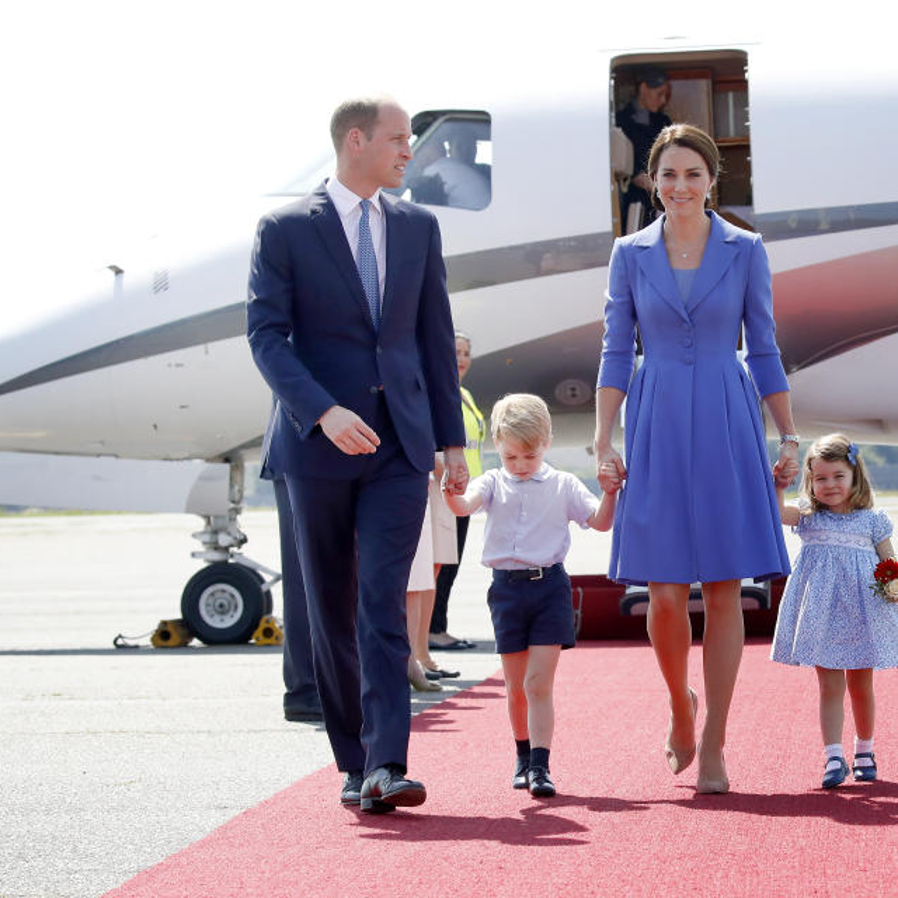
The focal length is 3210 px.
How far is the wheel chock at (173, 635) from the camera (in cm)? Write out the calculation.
Edges: (150, 636), (193, 636)
True span ≈ 26.2 cm
Span in the image = 193 - 150 = 43 px
Distance from the camera = focal length · true span / span in the image = 3210 · 26.2 / 43 = 1955.9 cm
